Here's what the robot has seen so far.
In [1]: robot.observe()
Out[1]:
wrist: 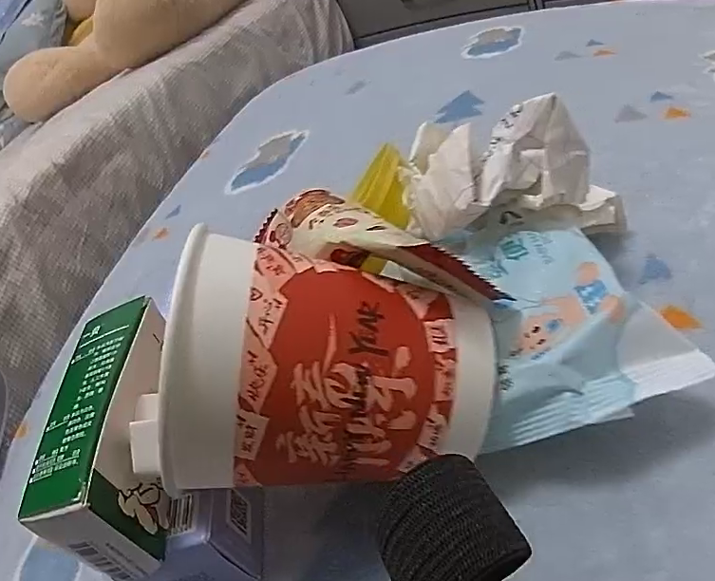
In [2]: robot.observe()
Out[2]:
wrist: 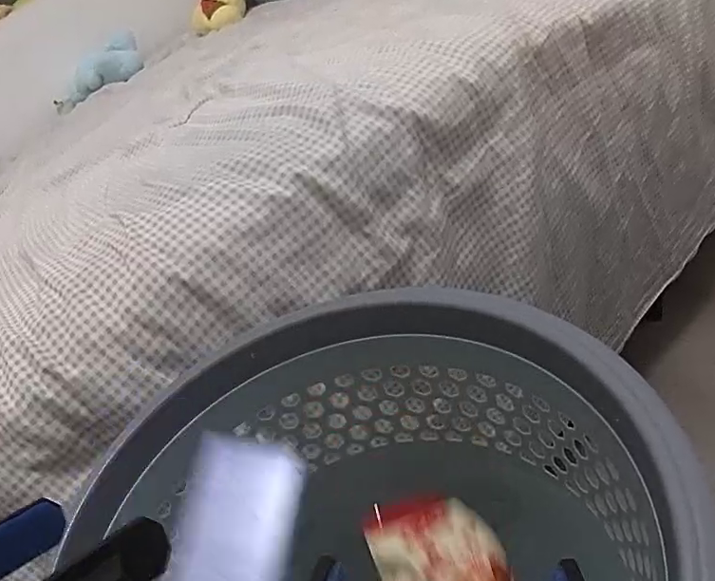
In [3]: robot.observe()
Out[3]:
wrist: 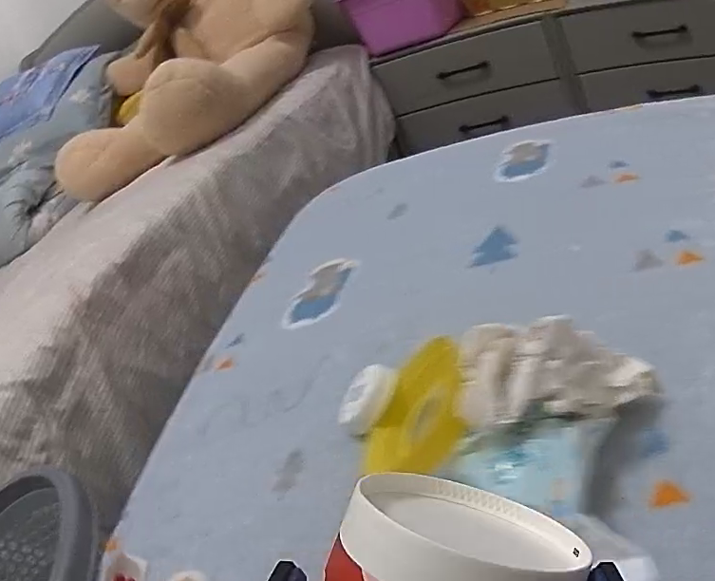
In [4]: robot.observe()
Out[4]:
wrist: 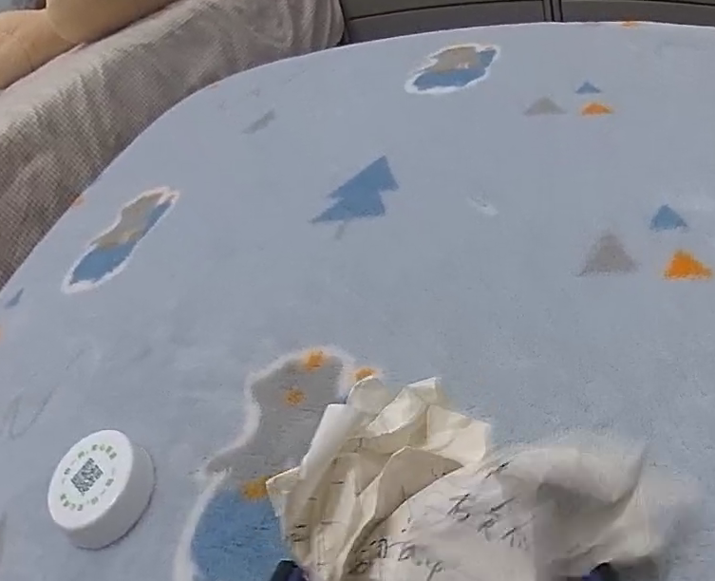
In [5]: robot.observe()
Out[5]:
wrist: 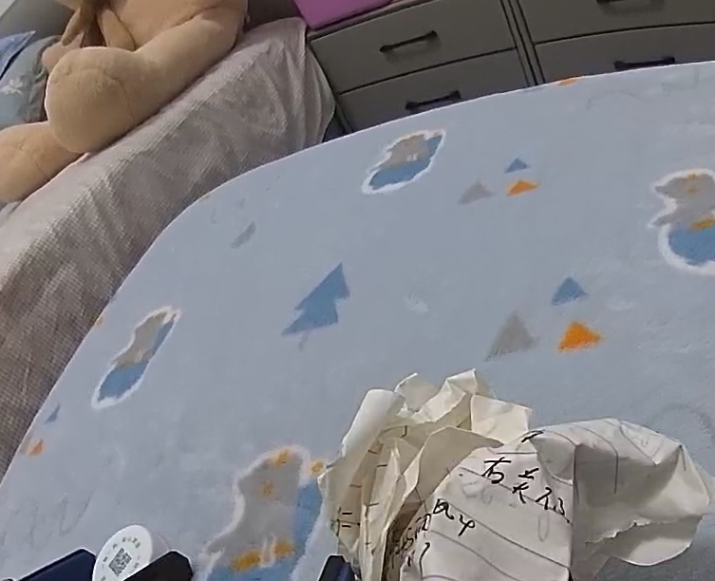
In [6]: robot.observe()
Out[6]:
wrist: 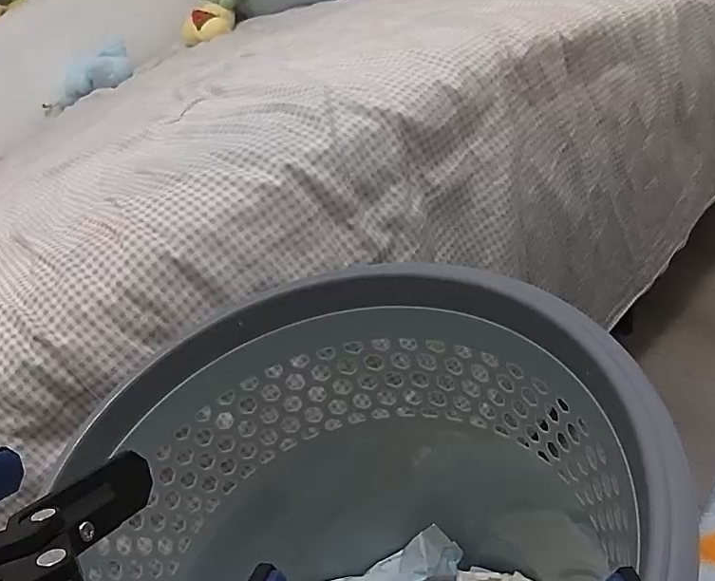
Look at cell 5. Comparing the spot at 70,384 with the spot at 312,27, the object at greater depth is the spot at 312,27.
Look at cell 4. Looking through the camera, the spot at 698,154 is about 22.5 centimetres away.
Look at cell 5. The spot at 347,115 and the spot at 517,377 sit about 124.6 centimetres from each other.
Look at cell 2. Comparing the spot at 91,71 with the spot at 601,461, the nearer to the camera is the spot at 601,461.
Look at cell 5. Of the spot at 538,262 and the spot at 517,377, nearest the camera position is the spot at 517,377.
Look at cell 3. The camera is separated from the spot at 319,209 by 64.9 centimetres.
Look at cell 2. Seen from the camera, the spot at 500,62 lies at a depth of 42.2 centimetres.
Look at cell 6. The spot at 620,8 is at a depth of 55.5 centimetres.
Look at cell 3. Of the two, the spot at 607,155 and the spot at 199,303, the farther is the spot at 199,303.
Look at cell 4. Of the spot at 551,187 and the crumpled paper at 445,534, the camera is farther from the spot at 551,187.
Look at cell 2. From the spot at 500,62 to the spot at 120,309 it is 32.2 centimetres.
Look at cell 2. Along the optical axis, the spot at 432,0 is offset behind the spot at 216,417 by 31.9 centimetres.
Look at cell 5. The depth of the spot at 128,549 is 21.6 centimetres.
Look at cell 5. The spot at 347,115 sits 136.7 centimetres from the camera.
